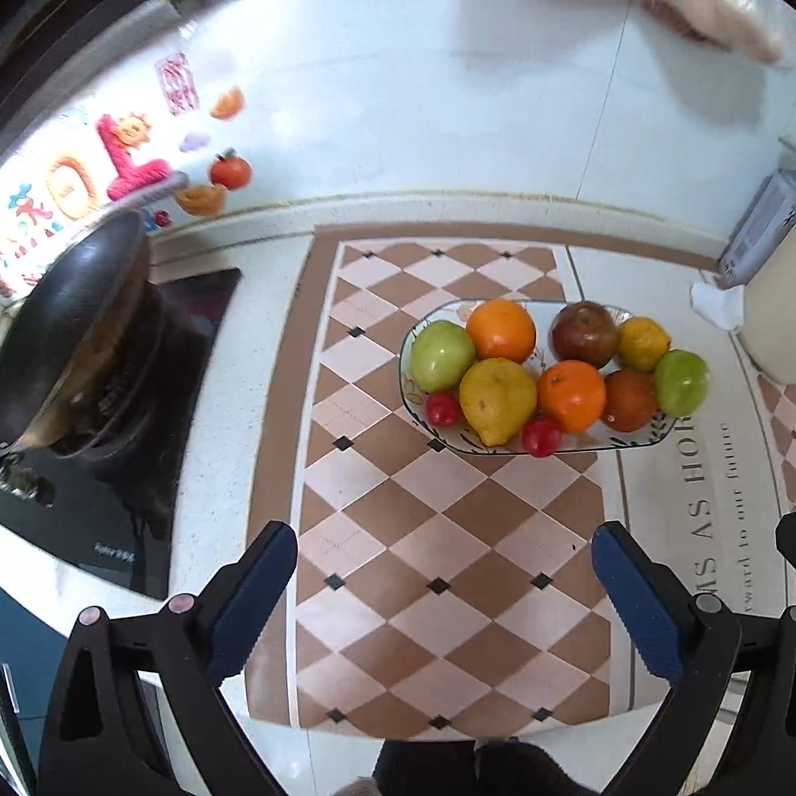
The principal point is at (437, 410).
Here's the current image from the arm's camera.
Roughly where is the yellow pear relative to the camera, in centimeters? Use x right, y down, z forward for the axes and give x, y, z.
[3.9, -1.3, 27.1]
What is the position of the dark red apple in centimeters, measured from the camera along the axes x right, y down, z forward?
[12.4, -7.1, 30.6]
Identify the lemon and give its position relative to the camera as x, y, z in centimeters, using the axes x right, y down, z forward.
[18.5, -6.5, 30.6]
